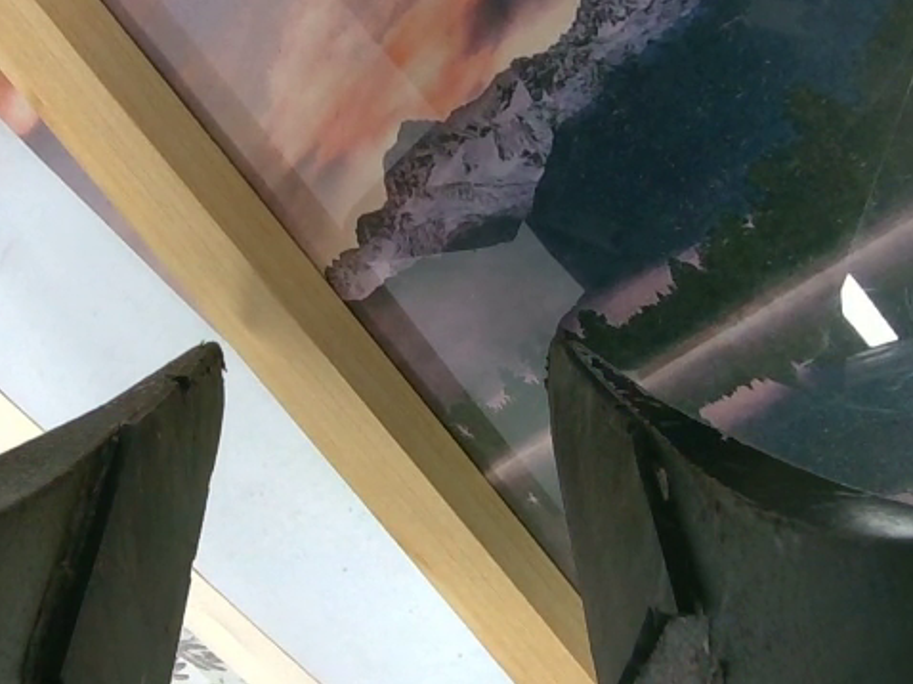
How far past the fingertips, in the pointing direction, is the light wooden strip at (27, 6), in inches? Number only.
2.1
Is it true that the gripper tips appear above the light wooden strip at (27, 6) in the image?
no
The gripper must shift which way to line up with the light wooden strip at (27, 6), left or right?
left
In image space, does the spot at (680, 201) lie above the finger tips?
yes
